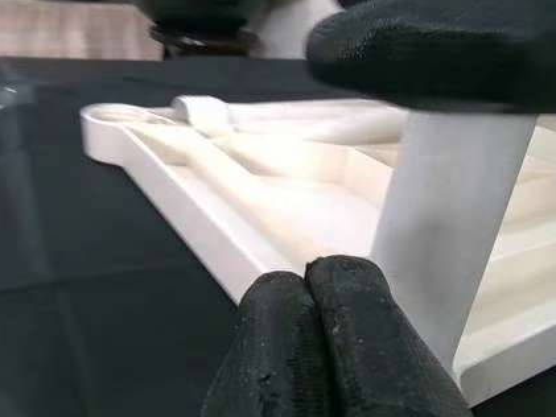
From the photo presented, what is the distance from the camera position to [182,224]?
30.4 cm

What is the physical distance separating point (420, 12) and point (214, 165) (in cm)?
24.1

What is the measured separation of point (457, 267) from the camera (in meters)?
0.143

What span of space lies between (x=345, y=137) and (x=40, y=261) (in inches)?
9.63

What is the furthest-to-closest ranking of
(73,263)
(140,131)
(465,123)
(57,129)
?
1. (57,129)
2. (140,131)
3. (73,263)
4. (465,123)

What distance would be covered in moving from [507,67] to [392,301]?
4.7 cm

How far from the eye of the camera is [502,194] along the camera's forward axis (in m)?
0.135

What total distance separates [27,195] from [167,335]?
162 millimetres

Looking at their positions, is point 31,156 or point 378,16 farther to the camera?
point 31,156

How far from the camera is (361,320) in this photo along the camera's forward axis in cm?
7.0

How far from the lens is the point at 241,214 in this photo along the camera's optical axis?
0.282 metres

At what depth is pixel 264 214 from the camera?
0.276 meters

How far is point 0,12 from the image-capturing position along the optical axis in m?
1.143

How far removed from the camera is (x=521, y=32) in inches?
3.63

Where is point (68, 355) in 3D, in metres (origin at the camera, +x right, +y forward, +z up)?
(-0.086, 0.216, -0.061)

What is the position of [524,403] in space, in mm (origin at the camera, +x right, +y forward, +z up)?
(103, 221, -82)

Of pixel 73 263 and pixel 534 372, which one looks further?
pixel 73 263

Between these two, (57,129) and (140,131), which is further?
(57,129)

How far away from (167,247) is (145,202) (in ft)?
0.186

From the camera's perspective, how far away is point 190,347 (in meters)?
0.231

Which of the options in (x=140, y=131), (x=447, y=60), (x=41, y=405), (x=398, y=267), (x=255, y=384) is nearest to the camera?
(x=255, y=384)

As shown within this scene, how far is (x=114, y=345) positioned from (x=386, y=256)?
13.2cm

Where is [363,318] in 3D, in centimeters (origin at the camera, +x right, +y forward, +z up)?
(1.1, 7.0, -1.5)
